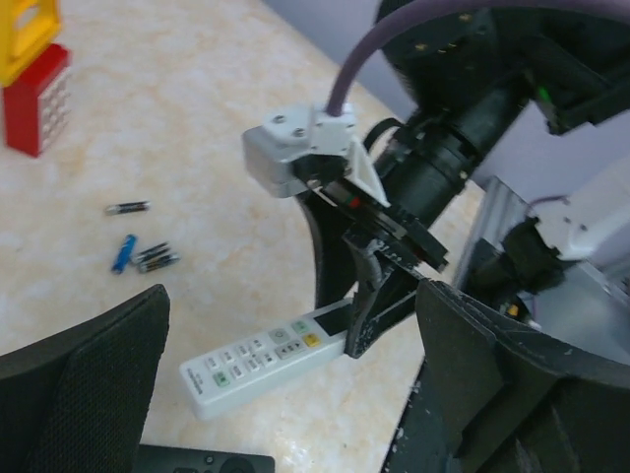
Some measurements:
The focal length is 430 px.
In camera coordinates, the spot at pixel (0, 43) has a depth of 317 mm.
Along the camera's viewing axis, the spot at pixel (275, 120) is 221 mm out.
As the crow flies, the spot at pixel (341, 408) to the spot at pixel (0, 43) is 444 mm.
